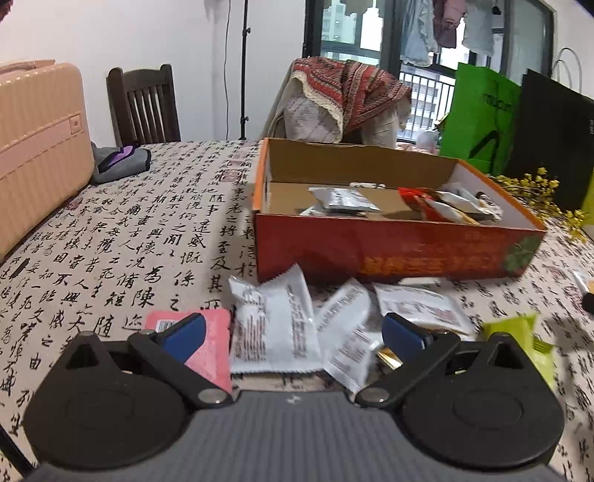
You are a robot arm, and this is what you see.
[request] Which one is less deep in the scene, pixel x=249, y=372 or pixel x=251, y=132?
[reply] Pixel x=249, y=372.
[request] At what distance from the camera does pixel x=339, y=354 appear? In m, please.
[reply] 0.18 m.
[request] I'm trying to figure out if pixel x=280, y=95 or pixel x=302, y=334 is closer to the camera. Which?
[reply] Pixel x=302, y=334.
[request] At what distance from the camera does the loose packets at x=274, y=326 appear? In m, please.
[reply] 0.18 m.
[request] Quick one: depth of pixel x=210, y=72? In m, please.
[reply] 1.47 m.
[request] Tell me how far it is between pixel x=210, y=72 and the loose packets at x=274, y=326. In m, please.
[reply] 1.83 m.
